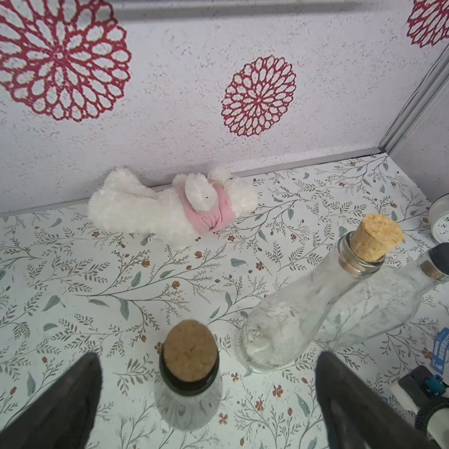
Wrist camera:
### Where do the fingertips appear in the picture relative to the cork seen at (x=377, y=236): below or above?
The fingertips appear below the cork seen at (x=377, y=236) in the picture.

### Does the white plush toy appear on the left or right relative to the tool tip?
Should be left.

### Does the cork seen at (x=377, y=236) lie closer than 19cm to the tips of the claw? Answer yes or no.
yes

